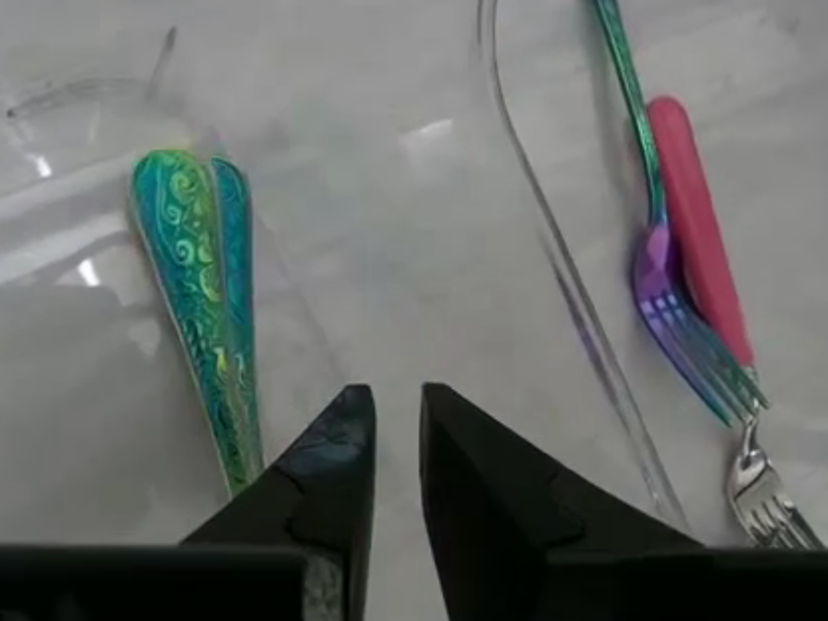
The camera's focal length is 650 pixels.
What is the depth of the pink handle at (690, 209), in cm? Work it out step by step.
True size: about 8.9 cm
Opposite edges: (661, 99), (728, 348)
Apparent size = sqrt((728 - 661)^2 + (348 - 99)^2) = 258 px
Distance = focal length * true size / apparent size = 650 * 8.9 / 258 = 22.4 cm
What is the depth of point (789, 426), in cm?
24.7
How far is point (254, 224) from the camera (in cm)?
16.6
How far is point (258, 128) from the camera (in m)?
0.167
